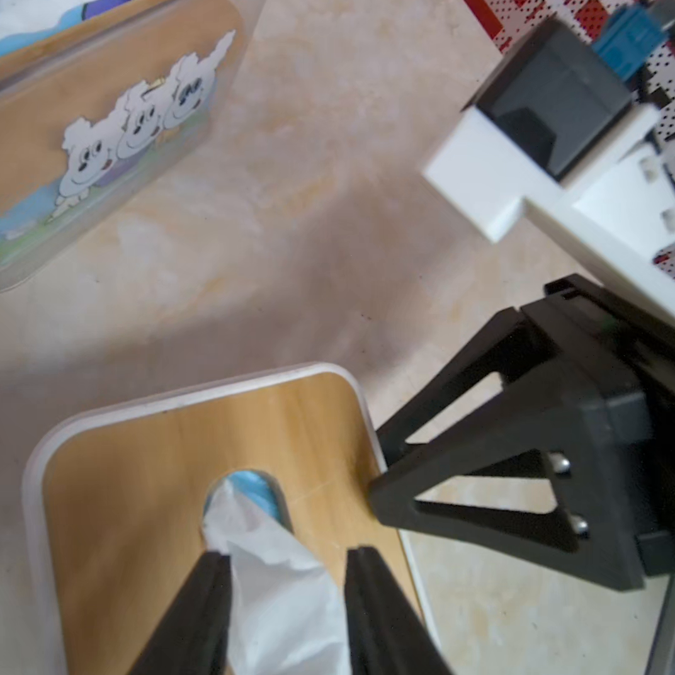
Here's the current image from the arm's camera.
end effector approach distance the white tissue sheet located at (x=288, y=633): 12 mm
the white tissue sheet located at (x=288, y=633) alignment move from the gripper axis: right by 1 mm, down by 42 mm
